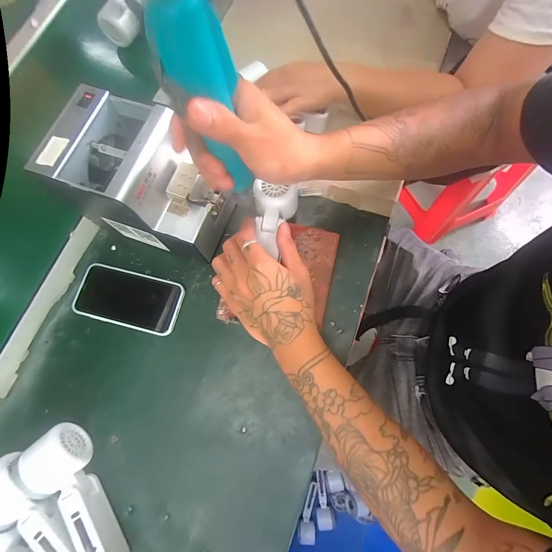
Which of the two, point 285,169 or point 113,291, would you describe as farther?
point 113,291

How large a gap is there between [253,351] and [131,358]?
16.1cm

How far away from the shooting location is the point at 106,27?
1.719 feet

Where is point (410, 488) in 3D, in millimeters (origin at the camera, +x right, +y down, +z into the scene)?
(120, 189, 262)

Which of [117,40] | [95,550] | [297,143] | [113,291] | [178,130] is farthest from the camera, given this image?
[117,40]

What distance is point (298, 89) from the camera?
39.9cm

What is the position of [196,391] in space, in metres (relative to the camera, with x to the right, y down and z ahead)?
(-0.101, 0.148, 0.374)

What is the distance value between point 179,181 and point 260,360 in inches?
9.71

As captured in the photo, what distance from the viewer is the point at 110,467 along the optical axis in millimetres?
359

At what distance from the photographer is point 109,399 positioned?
1.245 ft

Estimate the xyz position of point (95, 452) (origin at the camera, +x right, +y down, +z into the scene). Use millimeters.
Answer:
(-224, 218, 363)

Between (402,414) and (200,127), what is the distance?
0.499 m

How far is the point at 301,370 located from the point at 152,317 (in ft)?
0.730

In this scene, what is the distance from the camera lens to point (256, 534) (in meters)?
0.326

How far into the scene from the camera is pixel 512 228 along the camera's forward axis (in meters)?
1.160

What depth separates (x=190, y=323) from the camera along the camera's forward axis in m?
0.401

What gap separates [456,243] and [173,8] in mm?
1252

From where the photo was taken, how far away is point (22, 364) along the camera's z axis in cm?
39.2

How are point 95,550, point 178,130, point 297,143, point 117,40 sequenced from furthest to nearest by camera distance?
point 117,40 → point 95,550 → point 297,143 → point 178,130

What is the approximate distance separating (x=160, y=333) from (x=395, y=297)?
416 mm

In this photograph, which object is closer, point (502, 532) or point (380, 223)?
point (502, 532)

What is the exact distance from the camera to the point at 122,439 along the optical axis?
0.367 meters
